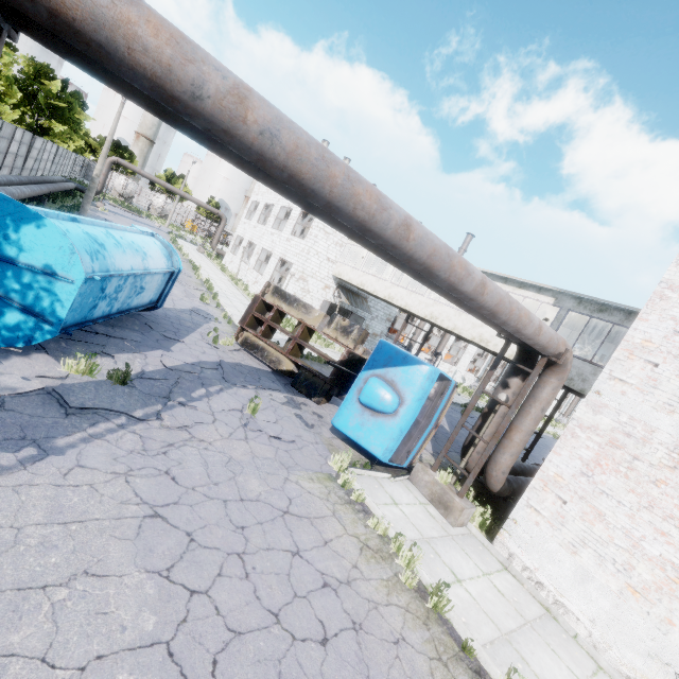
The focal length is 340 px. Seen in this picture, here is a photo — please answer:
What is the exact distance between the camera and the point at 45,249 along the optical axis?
6.34 m

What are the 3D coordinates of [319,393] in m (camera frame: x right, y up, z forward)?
(-0.69, -1.89, 11.98)

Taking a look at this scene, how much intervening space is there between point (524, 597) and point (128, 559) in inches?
302

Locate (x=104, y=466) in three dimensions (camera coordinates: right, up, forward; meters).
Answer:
(-3.62, -1.95, 5.22)

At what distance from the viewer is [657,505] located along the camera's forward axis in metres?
6.47

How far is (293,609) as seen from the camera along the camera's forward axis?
4512 millimetres

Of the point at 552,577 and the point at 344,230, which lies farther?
the point at 552,577

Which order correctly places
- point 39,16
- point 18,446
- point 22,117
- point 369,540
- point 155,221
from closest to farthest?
point 39,16, point 18,446, point 369,540, point 22,117, point 155,221

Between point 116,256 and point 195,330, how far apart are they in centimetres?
546

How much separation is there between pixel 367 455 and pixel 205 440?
4.88 m

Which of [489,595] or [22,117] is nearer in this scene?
[489,595]

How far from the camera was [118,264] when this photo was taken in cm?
802

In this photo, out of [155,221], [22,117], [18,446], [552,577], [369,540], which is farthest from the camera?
[155,221]

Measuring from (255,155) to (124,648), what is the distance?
504 cm

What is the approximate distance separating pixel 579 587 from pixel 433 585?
11.5 feet

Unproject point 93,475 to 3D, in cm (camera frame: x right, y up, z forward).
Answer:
(-360, -200, 498)

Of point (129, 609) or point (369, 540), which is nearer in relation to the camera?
point (129, 609)

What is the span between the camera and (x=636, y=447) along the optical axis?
6934 mm

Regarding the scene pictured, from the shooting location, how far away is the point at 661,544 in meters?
6.29

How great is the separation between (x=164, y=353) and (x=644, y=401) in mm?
11766

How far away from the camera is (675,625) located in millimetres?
5898

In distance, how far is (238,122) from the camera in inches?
124

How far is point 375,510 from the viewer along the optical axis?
24.3 ft
